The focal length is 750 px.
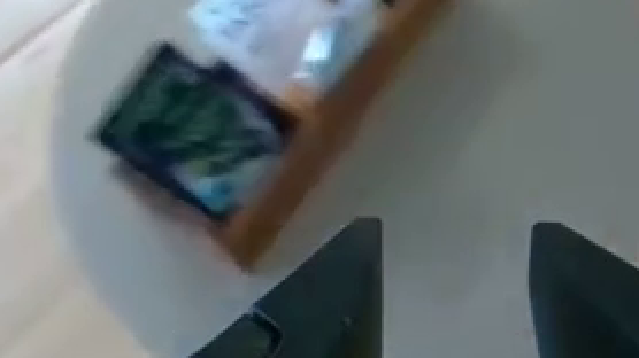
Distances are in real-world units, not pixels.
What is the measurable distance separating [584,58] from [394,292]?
190mm

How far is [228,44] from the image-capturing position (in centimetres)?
40.9

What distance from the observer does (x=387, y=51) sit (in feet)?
1.45

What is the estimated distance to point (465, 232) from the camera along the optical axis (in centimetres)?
41.8

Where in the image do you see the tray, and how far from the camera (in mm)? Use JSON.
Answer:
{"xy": [316, 102], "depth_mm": 411}

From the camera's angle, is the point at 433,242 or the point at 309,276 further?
the point at 433,242

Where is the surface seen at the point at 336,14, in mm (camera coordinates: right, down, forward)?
(11, -94, 424)

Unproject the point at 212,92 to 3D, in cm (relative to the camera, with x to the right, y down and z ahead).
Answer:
(-5.5, -4.6, 40.0)

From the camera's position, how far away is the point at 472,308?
40.1 centimetres

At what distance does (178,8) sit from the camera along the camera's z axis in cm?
50.9

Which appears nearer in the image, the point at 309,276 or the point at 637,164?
the point at 309,276

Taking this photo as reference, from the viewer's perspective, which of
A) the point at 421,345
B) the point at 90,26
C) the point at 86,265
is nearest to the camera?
the point at 421,345

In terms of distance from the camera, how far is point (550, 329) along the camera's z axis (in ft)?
0.31

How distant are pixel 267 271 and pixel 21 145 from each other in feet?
0.59

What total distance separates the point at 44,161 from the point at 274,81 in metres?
0.17

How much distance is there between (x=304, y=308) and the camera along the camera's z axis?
7.6cm

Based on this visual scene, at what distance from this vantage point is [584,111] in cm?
43.5

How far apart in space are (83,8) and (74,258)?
0.588 ft
